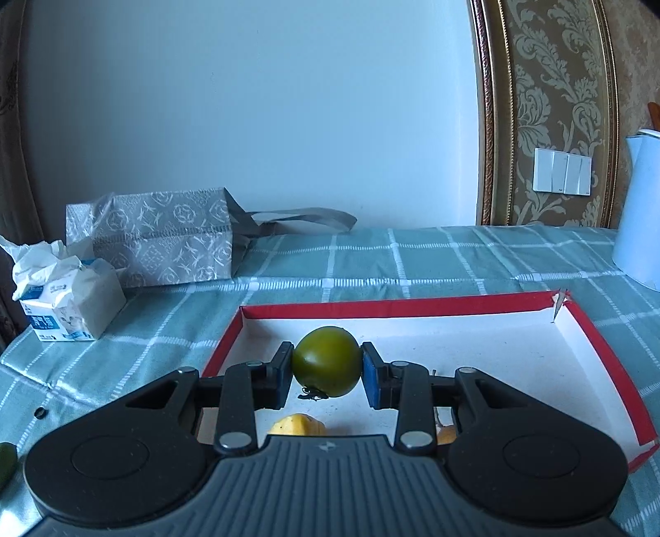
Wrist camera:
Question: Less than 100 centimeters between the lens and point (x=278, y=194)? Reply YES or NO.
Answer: YES.

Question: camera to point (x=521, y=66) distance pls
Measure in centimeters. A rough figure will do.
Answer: 40 centimeters.

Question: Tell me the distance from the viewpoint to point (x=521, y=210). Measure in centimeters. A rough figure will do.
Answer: 54 centimeters.

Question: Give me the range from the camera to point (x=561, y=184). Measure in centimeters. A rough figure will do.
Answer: 49 centimeters.

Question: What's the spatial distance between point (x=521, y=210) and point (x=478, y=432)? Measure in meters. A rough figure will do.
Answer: 0.63 meters.

